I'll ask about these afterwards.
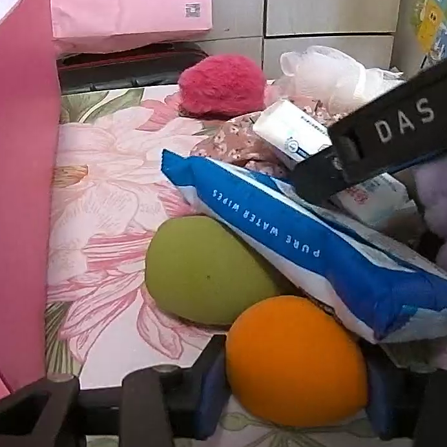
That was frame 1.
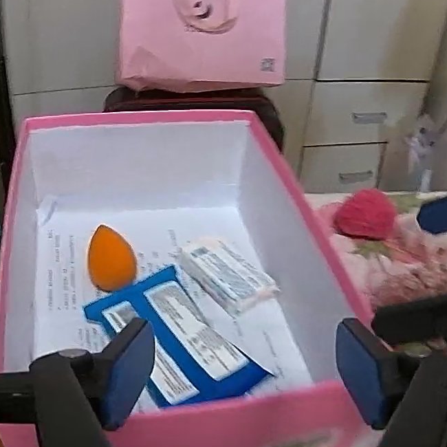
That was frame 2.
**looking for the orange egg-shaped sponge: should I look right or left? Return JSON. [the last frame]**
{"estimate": "left"}

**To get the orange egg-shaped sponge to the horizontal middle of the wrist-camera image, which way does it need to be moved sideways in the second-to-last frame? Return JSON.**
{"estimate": "left"}

